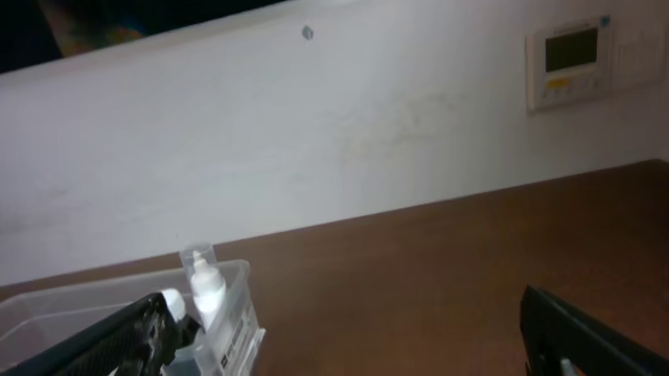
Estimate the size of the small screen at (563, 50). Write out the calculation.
Actual size ≈ 7.9 cm
Edge pixels: (545, 54), (595, 44)
Size in the image = √((595 − 545)² + (54 − 44)²) = 51 px
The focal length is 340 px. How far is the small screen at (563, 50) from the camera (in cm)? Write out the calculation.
Distance from the camera = focal length × actual size / size in the image = 340 × 7.9 / 51 = 52.7 cm
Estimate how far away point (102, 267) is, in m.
0.69
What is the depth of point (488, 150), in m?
0.61
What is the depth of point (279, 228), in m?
0.67
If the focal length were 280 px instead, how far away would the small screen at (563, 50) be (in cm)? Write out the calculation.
Distance from the camera = focal length × actual size / size in the image = 280 × 7.9 / 51 = 43.4 cm
